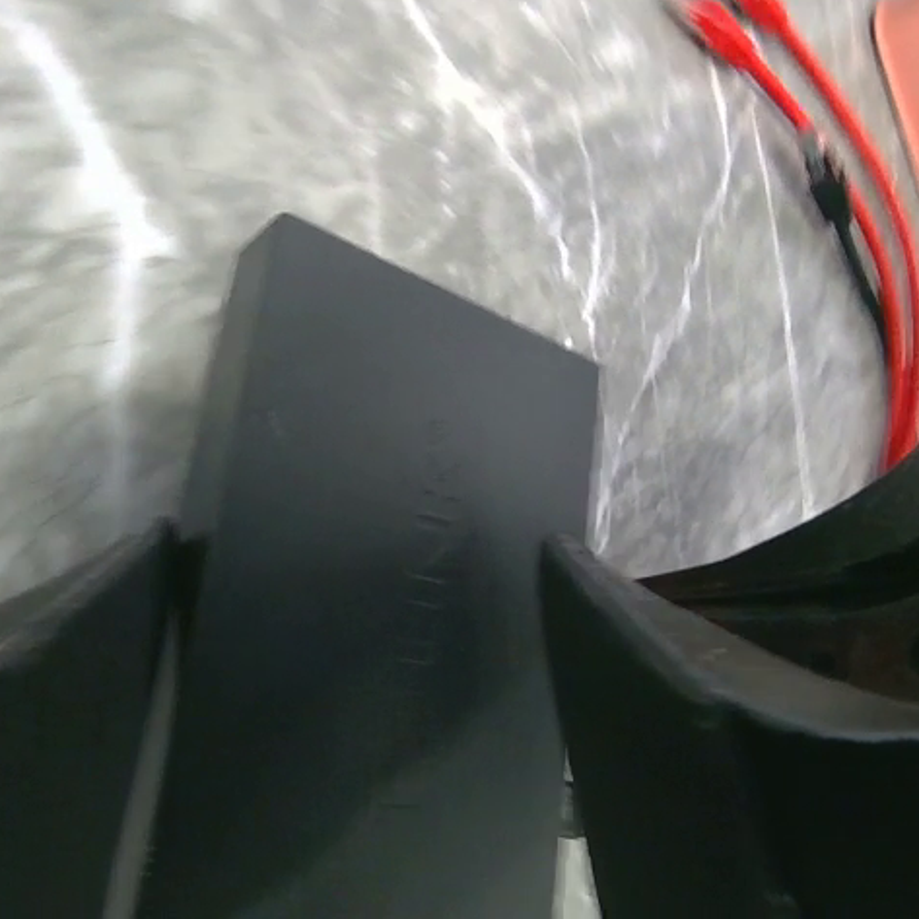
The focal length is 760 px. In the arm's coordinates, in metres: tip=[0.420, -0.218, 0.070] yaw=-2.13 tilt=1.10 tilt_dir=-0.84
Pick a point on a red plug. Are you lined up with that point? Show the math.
Red plug: at (708, 20)
Spot straight below the gripper: (360, 548)
Offset right in the picture ≈ 0.162 m
Offset up in the picture ≈ 0.204 m
Picture right, in the arm's axes = (cos(yaw), sin(yaw)) = (cos(-2.13), sin(-2.13)) = (-0.531, -0.848)
Picture up, in the arm's axes = (-sin(yaw), cos(yaw)) = (0.848, -0.531)
Move = offset right * picture right + offset up * picture up = 0.162 * (-0.531, -0.848) + 0.204 * (0.848, -0.531) = (0.087, -0.246) m
Goal = tip + move = (0.420, -0.218) + (0.087, -0.246) = (0.507, -0.464) m
Length of the move = sqrt(0.087^2 + (-0.246)^2) = 0.261 m
Lined up (within 0.02 m)? 0.261 >= 0.02, so no
